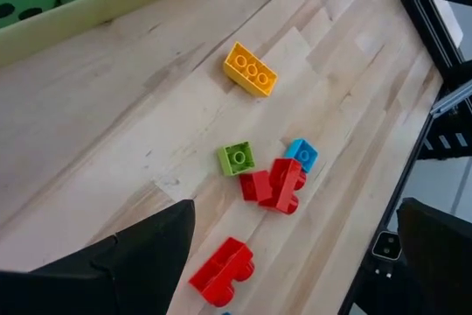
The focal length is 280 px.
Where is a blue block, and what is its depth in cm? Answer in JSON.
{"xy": [300, 151], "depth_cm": 35.6}
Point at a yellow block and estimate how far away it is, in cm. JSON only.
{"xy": [246, 70], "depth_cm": 31.9}
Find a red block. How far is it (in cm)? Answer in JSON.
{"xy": [228, 266], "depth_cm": 28.0}
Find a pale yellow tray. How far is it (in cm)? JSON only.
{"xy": [15, 42], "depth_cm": 20.9}
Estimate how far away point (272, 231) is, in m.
0.349
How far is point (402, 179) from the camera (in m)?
0.504
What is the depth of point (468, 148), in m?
0.703
